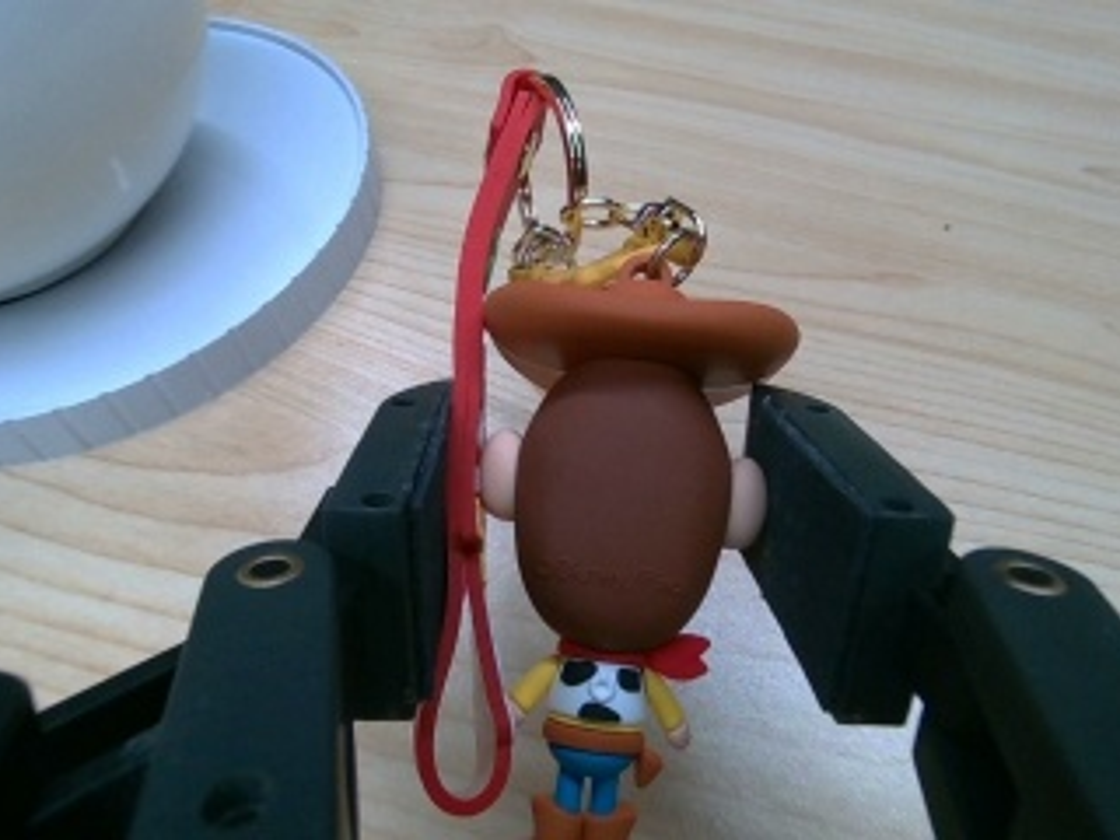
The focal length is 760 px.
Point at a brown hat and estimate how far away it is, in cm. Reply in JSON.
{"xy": [561, 323], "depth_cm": 8.7}
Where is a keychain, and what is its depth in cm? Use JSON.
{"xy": [621, 488], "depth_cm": 8.2}
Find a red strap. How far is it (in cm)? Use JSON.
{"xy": [463, 498], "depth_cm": 9.4}
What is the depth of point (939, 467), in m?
0.17
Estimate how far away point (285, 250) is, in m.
0.19
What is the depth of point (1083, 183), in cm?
21.6
